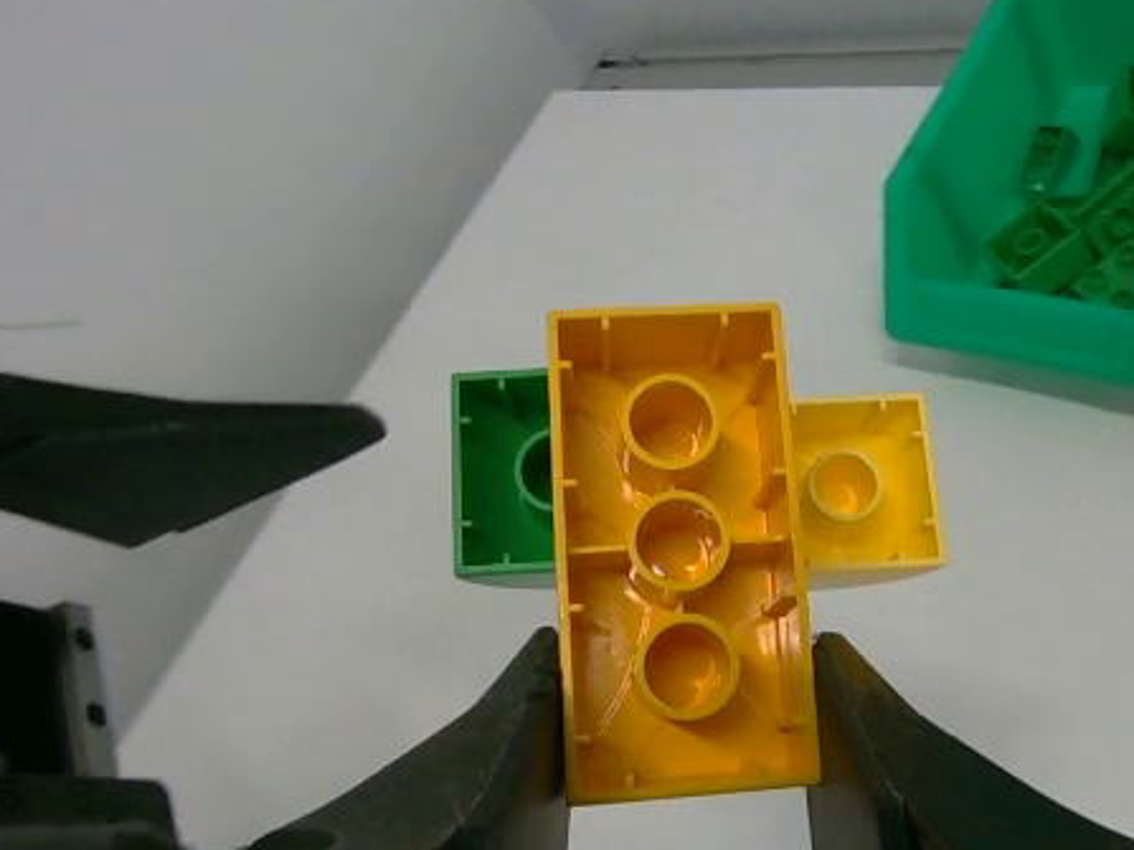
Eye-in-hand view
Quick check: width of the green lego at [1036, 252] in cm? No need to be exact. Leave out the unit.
3
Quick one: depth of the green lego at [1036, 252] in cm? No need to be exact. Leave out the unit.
41
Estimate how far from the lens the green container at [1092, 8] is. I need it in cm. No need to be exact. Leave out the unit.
44
